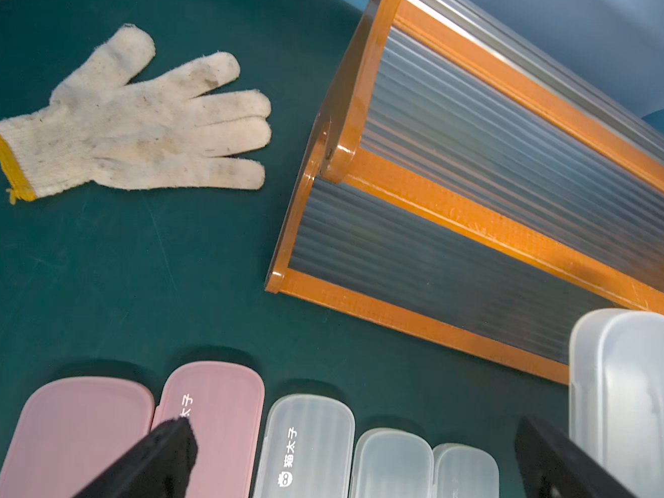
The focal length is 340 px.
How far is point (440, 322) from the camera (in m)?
0.335
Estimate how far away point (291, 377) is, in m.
0.291
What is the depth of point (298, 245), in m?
0.306
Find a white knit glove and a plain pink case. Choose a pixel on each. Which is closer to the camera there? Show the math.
White knit glove: at (143, 136), depth ≈ 28.3 cm
Plain pink case: at (216, 392), depth ≈ 25.6 cm
Depths: 25.6 < 28.3
Closer to the camera: plain pink case
